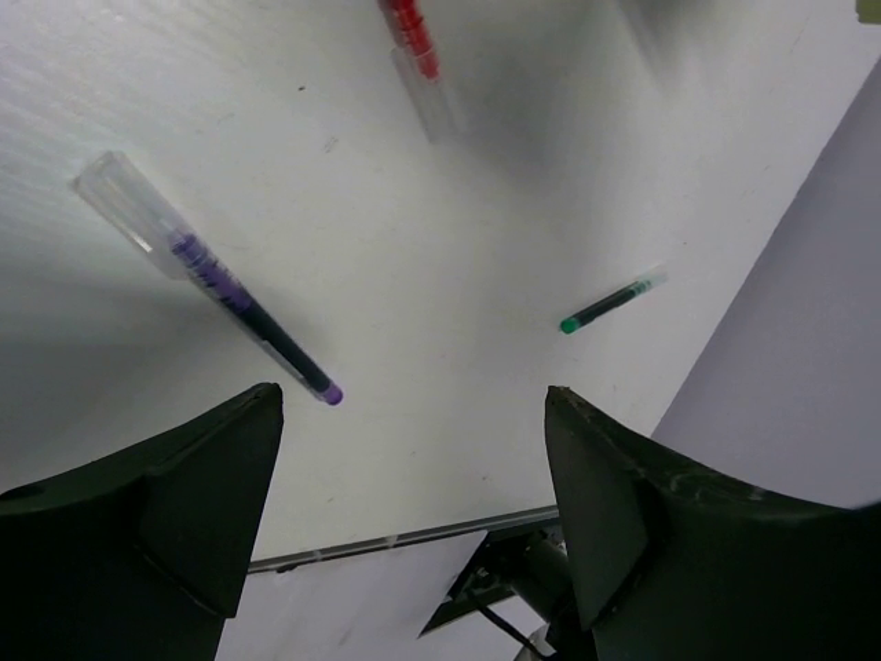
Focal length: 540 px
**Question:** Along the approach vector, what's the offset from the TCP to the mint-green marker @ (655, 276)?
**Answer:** 25.8 cm

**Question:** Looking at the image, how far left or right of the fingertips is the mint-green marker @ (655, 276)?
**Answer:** 20.0 cm right

